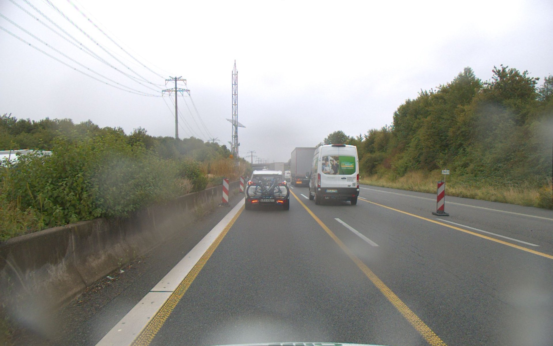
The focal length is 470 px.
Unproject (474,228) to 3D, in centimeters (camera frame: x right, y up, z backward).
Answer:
(536, -154, -1288)

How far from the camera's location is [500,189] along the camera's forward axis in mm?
25443

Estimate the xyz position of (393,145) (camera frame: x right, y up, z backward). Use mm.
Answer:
(19151, 4085, -79559)

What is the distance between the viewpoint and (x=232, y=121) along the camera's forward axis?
159ft

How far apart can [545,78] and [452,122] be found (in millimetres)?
14705

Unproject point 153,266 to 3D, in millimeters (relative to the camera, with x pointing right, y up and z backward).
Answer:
(-2062, -1483, -7496)

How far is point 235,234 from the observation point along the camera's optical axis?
11423 millimetres

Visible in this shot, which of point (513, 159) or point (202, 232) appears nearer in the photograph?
point (202, 232)

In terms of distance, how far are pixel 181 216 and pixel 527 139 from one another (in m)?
29.0

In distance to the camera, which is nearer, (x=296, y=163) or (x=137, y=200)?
(x=137, y=200)

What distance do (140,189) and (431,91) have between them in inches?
2482

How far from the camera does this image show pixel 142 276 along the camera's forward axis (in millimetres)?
6748

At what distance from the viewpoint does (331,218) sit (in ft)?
51.3

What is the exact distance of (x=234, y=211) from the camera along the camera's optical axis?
59.1 ft

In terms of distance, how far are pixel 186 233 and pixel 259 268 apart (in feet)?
14.1

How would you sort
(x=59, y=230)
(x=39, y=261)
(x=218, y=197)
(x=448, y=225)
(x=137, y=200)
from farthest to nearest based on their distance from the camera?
(x=218, y=197) → (x=448, y=225) → (x=137, y=200) → (x=59, y=230) → (x=39, y=261)

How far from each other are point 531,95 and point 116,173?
43.4 meters

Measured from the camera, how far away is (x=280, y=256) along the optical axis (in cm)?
859

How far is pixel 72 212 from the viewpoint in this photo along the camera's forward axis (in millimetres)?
6634

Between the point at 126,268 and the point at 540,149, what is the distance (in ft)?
99.5

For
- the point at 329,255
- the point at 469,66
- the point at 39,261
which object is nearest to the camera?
the point at 39,261

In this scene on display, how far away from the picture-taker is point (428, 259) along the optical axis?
8.39 m

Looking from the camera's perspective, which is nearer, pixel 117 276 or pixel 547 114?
pixel 117 276
